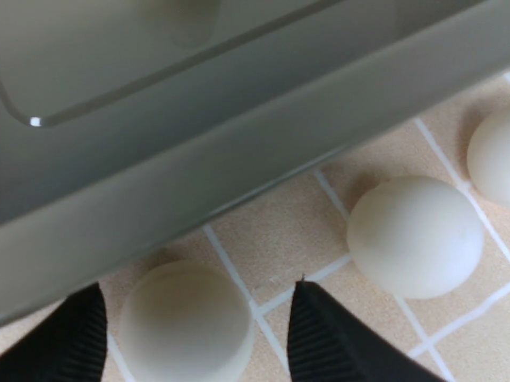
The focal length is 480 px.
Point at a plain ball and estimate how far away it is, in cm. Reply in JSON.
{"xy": [415, 227], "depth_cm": 14.6}
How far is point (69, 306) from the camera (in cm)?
9.8
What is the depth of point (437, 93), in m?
0.094
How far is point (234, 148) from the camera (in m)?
0.086
